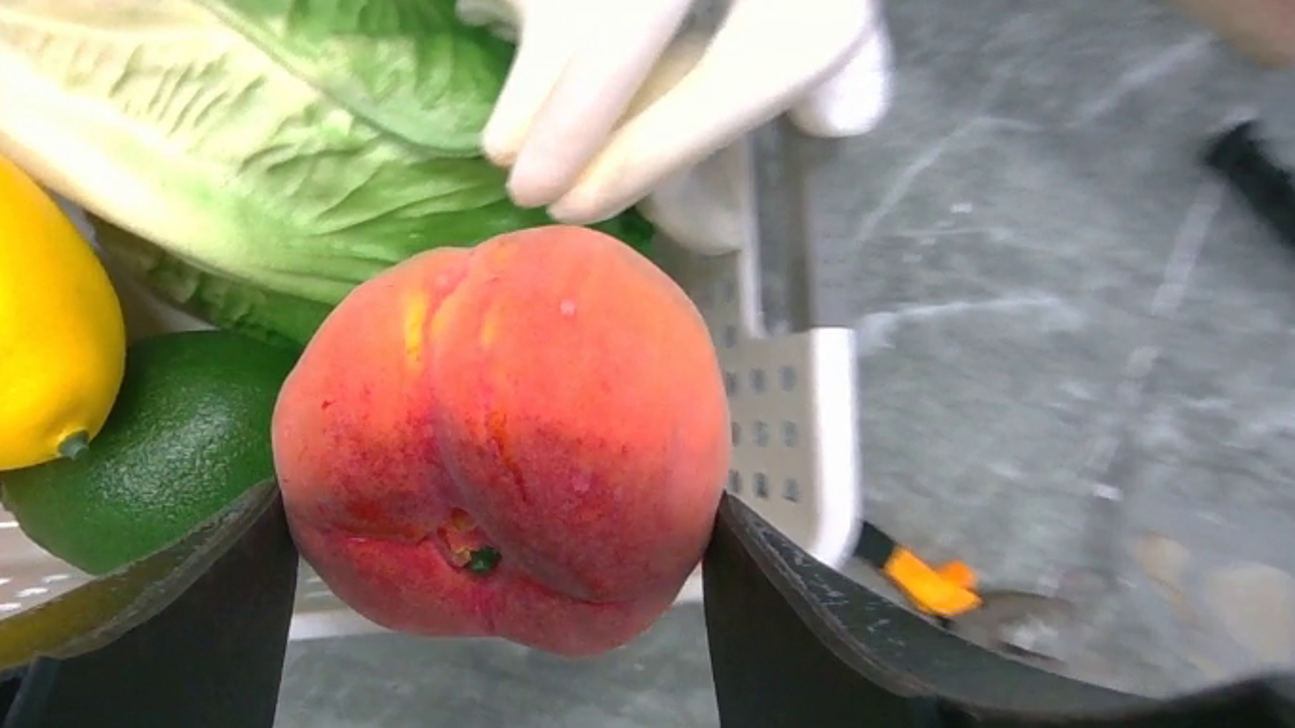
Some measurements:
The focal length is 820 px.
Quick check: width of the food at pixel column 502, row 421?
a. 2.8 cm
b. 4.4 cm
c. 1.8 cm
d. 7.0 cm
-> d
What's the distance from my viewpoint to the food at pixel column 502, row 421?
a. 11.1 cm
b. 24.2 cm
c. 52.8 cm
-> a
